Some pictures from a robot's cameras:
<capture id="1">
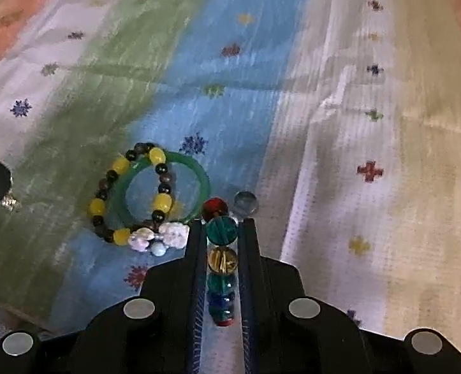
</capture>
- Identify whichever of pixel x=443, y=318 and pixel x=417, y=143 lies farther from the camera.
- Pixel x=417, y=143.
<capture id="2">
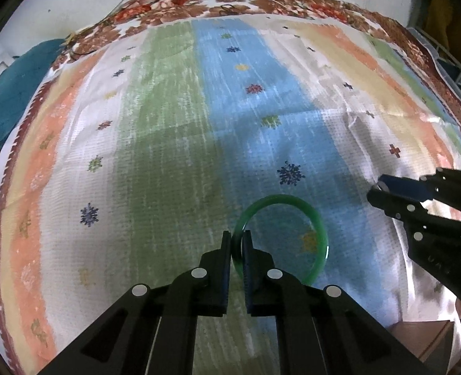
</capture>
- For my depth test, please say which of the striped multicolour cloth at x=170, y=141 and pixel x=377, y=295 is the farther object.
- The striped multicolour cloth at x=170, y=141.
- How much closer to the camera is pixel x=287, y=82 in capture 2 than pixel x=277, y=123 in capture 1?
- 114 mm.
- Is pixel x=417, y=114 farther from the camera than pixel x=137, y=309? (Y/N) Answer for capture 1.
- Y.
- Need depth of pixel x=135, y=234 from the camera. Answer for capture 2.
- About 137 mm.
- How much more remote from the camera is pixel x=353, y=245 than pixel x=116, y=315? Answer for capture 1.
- About 184 mm.
